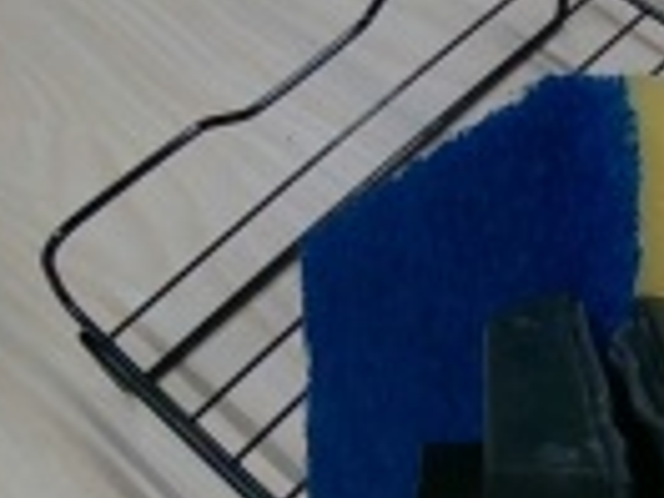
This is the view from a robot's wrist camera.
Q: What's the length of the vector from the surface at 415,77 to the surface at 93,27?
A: Approximately 0.120m.
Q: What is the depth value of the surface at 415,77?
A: Approximately 0.384m.
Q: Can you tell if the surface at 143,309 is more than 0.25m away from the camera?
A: Yes.
